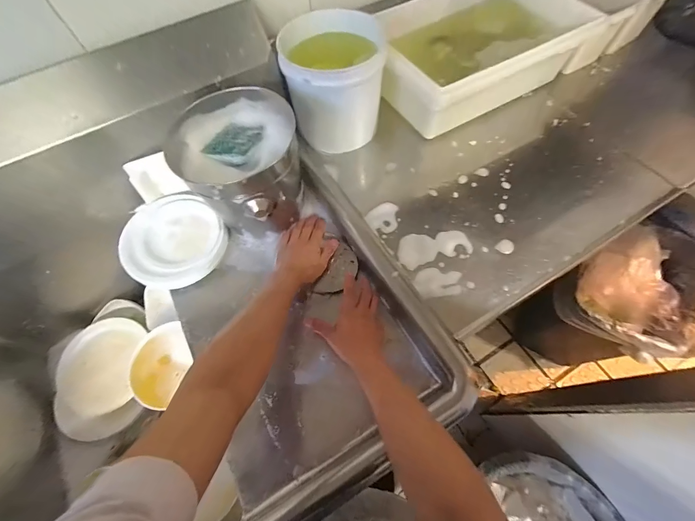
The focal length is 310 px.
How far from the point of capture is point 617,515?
0.677m

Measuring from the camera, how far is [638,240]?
887 mm

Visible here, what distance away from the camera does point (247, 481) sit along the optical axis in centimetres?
45.1

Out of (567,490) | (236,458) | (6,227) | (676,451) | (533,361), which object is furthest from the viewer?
(533,361)

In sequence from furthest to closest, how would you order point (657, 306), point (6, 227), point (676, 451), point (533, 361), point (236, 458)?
point (533, 361) > point (657, 306) > point (676, 451) > point (6, 227) > point (236, 458)

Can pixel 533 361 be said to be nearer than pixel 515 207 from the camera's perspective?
No

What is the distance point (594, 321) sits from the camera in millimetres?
831

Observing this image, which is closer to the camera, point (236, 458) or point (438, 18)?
point (236, 458)

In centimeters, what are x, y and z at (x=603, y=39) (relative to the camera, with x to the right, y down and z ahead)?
(56.6, -48.7, 69.4)

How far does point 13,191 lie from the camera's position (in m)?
0.530

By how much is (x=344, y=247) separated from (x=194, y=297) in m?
0.290

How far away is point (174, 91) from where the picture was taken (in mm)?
634

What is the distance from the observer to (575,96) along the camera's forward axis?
782mm

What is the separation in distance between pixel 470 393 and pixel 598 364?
3.534 ft

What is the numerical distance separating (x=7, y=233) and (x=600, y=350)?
63.65 inches

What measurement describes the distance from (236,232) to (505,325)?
1.162 m

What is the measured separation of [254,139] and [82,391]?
2.345ft

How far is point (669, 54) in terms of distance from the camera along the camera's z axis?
801 mm

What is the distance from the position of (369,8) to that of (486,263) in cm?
54.0

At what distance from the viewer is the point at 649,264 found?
2.994ft

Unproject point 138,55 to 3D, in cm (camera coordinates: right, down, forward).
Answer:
(-36.3, -35.6, 54.6)

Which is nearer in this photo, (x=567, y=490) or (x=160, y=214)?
(x=160, y=214)

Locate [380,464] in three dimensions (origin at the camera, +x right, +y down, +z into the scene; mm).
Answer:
(43, 264, 407)
